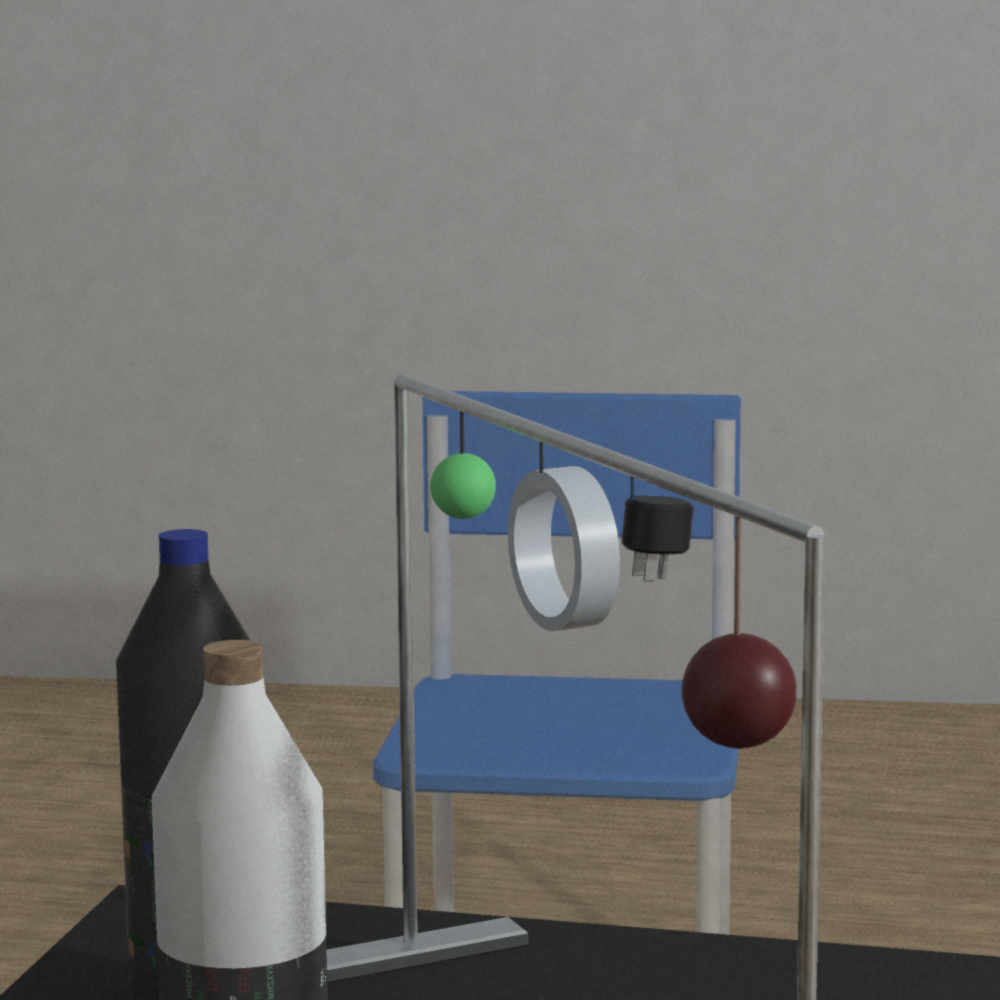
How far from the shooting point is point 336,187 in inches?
187.69

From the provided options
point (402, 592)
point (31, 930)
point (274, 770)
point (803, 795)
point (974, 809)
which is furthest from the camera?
point (974, 809)

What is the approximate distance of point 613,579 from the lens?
4.555 feet

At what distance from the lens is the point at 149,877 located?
1.534 m

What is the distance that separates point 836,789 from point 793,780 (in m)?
0.085

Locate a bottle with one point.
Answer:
(239, 848)

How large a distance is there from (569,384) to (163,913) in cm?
355.3

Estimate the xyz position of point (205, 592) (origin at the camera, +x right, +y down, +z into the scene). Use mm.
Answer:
(-180, 56, 1520)

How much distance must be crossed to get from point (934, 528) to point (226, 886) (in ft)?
11.943

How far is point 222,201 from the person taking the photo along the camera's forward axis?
4801 millimetres

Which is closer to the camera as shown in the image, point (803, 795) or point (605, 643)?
point (803, 795)

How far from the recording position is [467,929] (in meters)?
1.688

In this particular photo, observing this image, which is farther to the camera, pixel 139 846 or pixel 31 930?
pixel 31 930

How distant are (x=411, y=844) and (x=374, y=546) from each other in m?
3.268

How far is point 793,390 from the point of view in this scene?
473.8cm

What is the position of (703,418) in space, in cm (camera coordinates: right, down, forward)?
(26.6, -10.7, 326.1)

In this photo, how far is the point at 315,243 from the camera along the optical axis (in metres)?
4.795

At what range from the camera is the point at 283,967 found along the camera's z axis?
1269 mm
